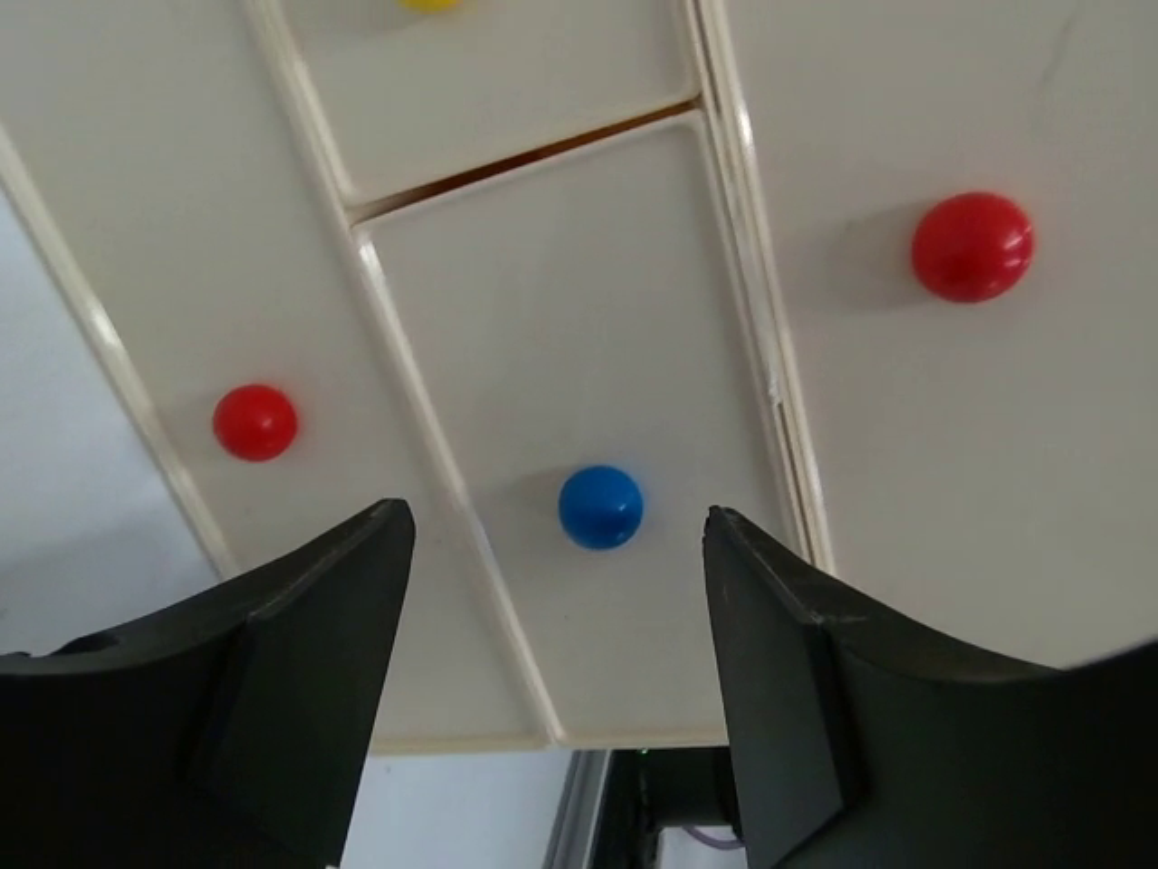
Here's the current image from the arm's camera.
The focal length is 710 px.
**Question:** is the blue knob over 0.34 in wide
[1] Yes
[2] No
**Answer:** 1

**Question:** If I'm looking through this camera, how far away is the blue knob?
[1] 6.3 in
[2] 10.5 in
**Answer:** 1

